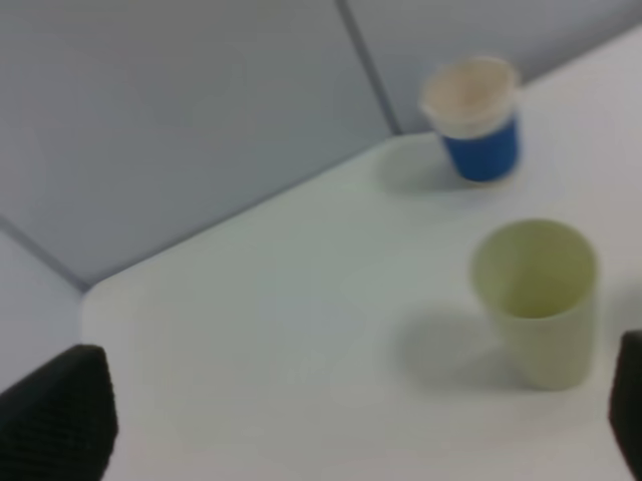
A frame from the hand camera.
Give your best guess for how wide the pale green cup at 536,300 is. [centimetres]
Close to 6.1 cm.

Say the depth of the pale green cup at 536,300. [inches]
That's 14.9 in.

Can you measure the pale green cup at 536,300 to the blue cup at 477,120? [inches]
Straight line: 6.3 in.

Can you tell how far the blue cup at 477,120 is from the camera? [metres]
It's roughly 0.470 m from the lens.

